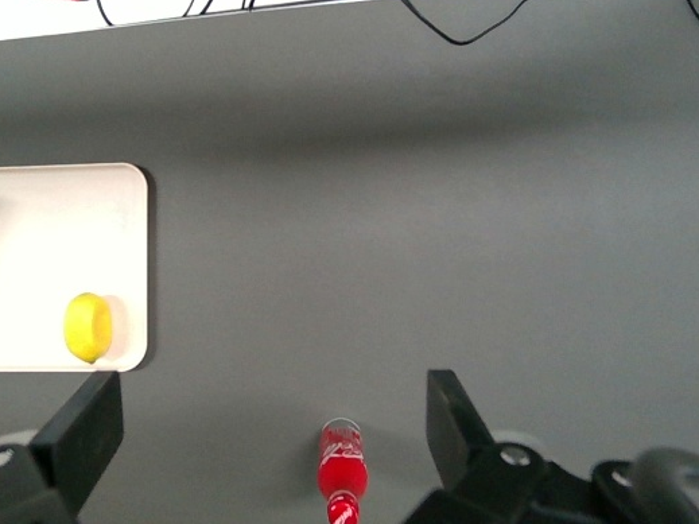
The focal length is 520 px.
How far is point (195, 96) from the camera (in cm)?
68.9
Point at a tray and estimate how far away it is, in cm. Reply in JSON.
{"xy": [45, 235], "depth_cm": 68.3}
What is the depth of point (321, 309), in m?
0.651
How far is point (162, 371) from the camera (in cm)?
65.6
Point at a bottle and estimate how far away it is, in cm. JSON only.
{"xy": [344, 477], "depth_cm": 49.3}
